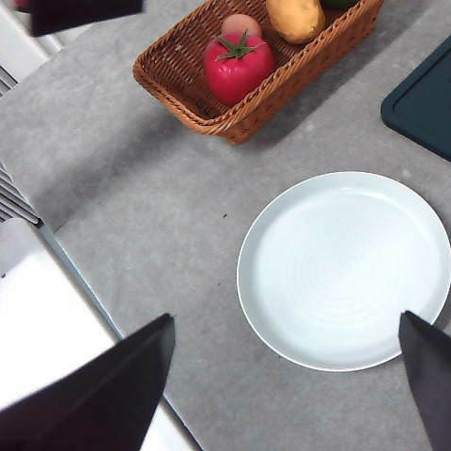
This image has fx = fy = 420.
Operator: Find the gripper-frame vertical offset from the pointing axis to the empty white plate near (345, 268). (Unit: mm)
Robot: 100 millimetres down
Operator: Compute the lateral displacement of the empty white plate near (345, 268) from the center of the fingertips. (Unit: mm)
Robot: 52 millimetres right
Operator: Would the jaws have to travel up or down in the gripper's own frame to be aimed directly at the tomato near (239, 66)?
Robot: up
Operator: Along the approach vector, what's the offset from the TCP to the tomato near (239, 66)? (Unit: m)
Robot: 0.395 metres
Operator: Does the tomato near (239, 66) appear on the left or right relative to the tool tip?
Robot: left
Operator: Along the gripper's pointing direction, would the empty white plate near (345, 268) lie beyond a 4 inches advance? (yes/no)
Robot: yes
